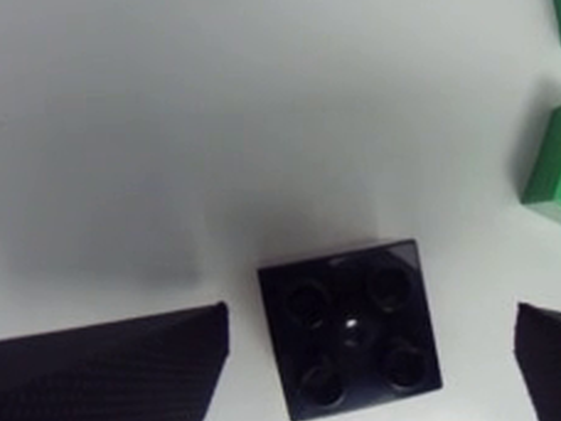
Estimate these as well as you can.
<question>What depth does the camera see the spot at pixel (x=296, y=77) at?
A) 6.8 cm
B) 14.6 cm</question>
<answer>B) 14.6 cm</answer>
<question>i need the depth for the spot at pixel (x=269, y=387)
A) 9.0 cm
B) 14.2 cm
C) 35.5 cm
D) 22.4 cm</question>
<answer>B) 14.2 cm</answer>
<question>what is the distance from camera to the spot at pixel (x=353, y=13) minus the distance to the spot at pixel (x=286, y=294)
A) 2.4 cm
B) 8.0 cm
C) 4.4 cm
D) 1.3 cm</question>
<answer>C) 4.4 cm</answer>
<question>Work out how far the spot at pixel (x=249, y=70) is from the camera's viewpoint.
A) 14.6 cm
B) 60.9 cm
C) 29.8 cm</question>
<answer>A) 14.6 cm</answer>
